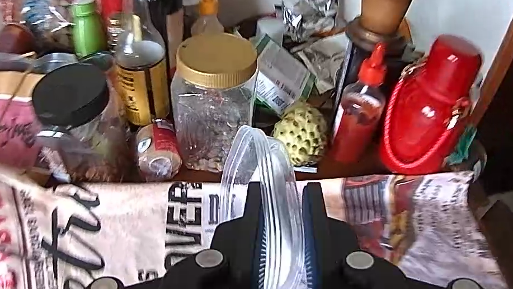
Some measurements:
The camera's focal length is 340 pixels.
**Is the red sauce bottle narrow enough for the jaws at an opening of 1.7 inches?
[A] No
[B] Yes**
[A] No

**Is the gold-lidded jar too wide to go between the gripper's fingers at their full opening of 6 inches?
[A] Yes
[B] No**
[B] No

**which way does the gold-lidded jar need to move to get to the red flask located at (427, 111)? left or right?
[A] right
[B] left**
[A] right

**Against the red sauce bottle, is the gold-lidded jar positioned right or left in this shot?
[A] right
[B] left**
[B] left

